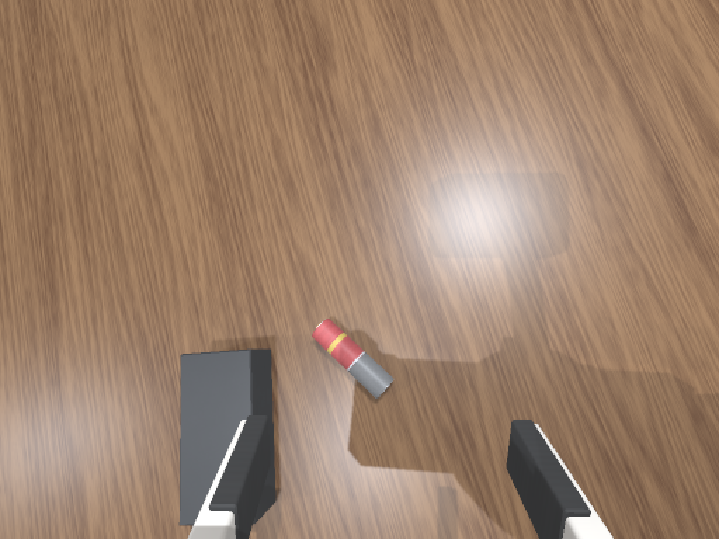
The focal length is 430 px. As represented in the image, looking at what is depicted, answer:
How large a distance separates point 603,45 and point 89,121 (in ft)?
1.119

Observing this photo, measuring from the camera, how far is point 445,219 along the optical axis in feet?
0.826

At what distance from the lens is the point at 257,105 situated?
283 millimetres

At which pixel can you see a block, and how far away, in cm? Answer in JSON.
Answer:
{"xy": [216, 418], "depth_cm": 21.6}

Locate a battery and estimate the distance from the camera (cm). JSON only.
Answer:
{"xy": [353, 358], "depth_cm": 23.0}

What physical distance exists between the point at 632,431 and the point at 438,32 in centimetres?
25.8

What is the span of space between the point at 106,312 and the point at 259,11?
227 mm

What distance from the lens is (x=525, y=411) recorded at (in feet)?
0.745

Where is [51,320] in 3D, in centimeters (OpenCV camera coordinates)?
(-19.9, 3.3, 27.5)

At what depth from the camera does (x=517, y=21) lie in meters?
0.268

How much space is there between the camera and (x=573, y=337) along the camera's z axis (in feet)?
0.756

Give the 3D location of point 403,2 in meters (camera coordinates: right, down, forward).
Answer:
(0.029, -0.177, 0.282)

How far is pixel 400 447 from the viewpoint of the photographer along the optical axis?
23.2cm

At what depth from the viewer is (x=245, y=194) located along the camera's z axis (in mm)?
272

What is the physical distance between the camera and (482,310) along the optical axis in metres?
0.239

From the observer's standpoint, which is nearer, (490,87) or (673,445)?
(673,445)

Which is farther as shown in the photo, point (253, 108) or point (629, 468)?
point (253, 108)

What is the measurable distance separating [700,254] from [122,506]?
0.352 metres

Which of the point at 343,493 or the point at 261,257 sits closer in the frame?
the point at 343,493
